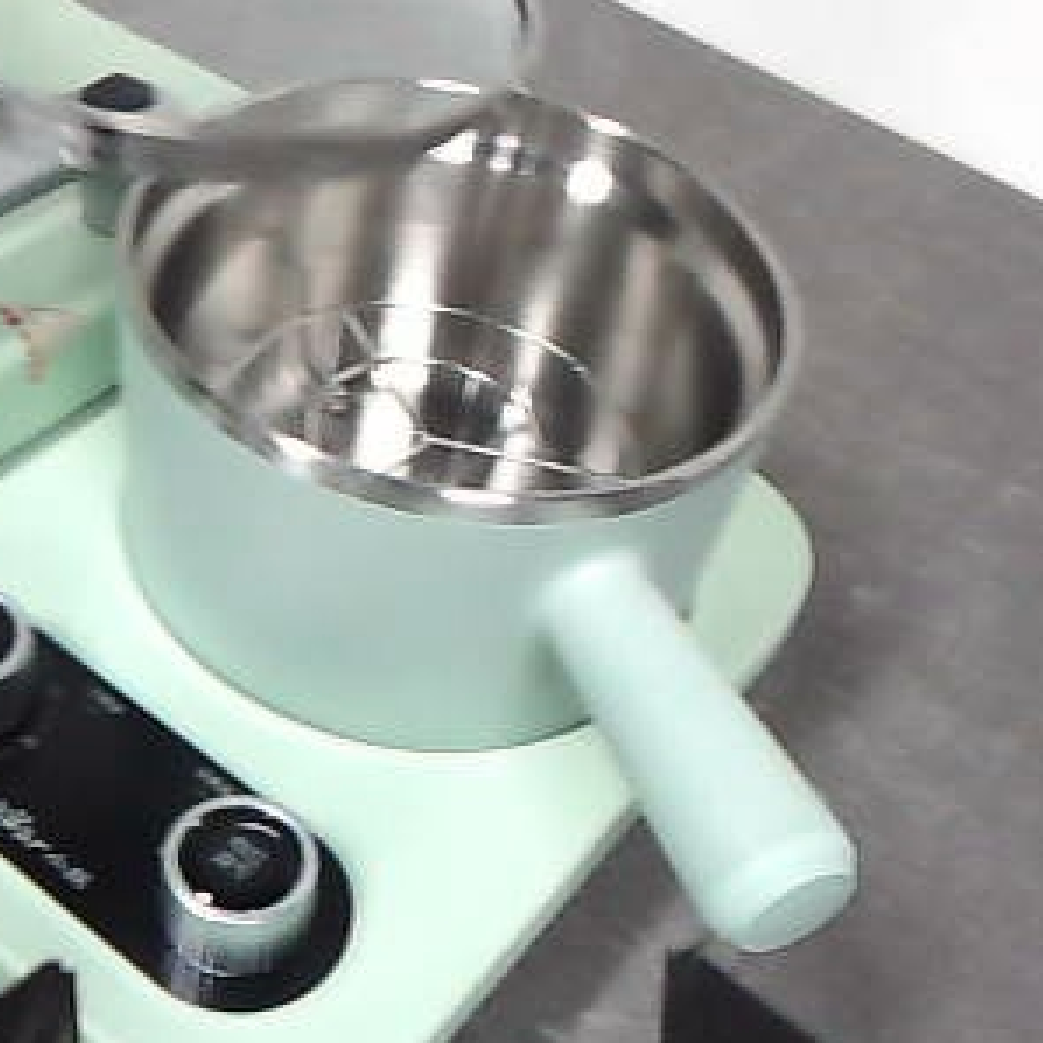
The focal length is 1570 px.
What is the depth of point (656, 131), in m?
0.677
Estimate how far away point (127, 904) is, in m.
0.338
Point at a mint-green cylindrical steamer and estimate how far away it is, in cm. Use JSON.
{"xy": [453, 400], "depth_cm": 41.4}
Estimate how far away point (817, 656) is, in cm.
48.9
